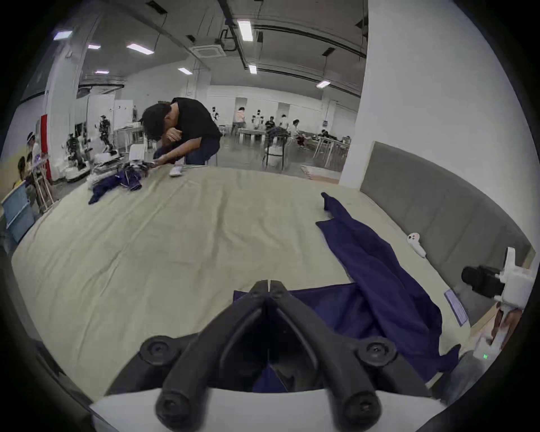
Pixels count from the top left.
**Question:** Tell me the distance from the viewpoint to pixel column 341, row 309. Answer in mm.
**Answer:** 263 mm

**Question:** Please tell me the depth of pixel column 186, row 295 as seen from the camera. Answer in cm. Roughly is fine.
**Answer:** 26 cm

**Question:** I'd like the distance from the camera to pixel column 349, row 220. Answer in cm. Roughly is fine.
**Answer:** 57 cm

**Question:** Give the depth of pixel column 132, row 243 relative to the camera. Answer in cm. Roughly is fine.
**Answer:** 32 cm

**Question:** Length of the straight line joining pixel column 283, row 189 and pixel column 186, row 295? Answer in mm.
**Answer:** 624 mm

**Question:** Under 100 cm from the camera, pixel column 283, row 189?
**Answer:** Yes

